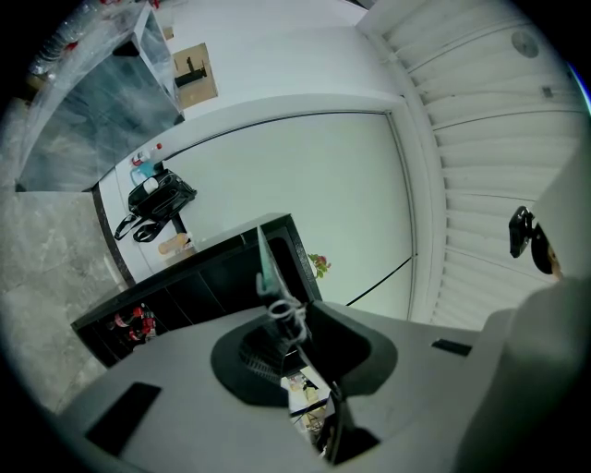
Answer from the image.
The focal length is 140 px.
Input: Could you tell me how far apart the spot at x=333, y=285 and the spot at x=351, y=187 really are, in meters? Round it. Format: JSON
Output: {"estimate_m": 0.87}
Input: What's the as-the-crow-flies distance from the spot at x=304, y=286 to the spot at x=347, y=239, in meters? Round it. Format: JSON
Output: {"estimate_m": 0.92}
Input: Distance of the spot at x=247, y=192 relative to the spot at x=354, y=298, in meters? Round it. Format: JSON
Output: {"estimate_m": 1.39}
Input: Of the spot at x=351, y=187 and the spot at x=354, y=298, which has the smaller depth? Format: JSON
Output: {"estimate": "spot at x=351, y=187"}
